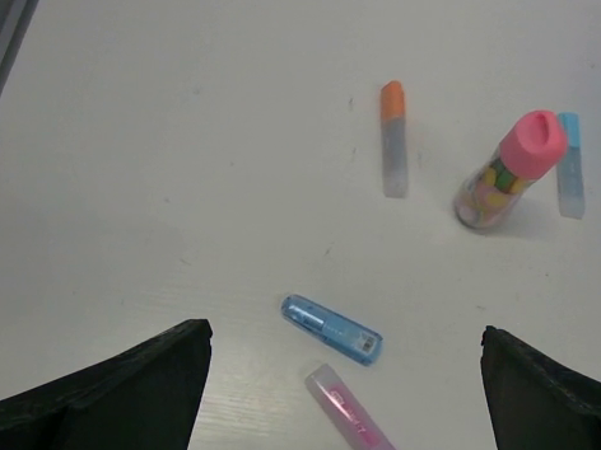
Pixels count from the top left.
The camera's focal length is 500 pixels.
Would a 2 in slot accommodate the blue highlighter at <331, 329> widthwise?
Yes

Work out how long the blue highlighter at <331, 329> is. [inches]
3.4 in

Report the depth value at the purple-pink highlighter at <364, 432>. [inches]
14.6 in

